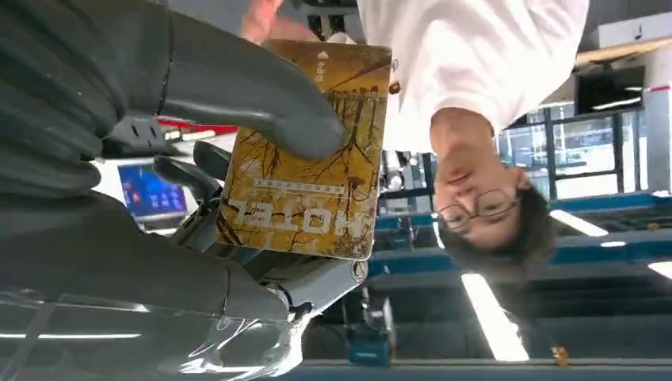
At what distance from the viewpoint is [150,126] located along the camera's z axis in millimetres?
1286

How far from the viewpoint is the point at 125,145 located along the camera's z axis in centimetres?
116.9

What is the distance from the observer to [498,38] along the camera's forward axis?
2.011ft

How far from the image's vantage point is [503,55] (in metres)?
0.62

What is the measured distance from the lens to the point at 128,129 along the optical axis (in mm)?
1206

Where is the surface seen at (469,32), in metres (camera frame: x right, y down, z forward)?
(0.243, -0.294, 0.622)

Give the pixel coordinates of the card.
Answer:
(309, 205)

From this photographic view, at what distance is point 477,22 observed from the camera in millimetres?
612

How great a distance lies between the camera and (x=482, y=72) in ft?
2.10

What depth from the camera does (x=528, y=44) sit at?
0.61m
